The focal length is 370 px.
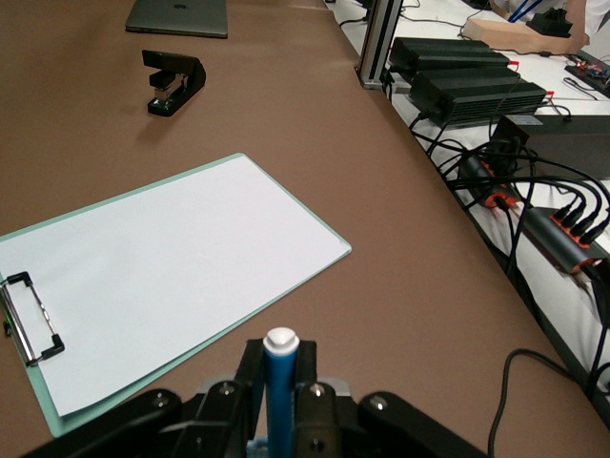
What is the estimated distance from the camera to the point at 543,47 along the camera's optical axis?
108.2cm

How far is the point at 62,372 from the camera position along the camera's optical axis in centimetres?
28.0

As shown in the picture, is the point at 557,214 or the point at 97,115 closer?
the point at 557,214

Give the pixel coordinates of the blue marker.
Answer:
(280, 382)

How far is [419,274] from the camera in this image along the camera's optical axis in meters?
0.409

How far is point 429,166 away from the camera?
56.8cm

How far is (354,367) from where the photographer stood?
1.053 feet

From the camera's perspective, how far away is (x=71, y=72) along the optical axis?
615 mm

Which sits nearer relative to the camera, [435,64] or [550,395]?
[550,395]

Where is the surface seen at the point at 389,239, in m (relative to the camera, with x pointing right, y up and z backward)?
(0.098, -0.011, -0.441)

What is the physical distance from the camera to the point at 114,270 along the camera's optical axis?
35.4cm

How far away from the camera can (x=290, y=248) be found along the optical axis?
1.331ft

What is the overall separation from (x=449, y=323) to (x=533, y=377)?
0.085m

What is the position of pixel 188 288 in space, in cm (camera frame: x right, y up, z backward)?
(-11.3, -5.5, -35.1)

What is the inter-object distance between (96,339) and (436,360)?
29.7 cm

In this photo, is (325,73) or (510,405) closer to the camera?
(510,405)

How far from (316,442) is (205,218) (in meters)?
0.357

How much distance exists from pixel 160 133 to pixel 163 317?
309mm
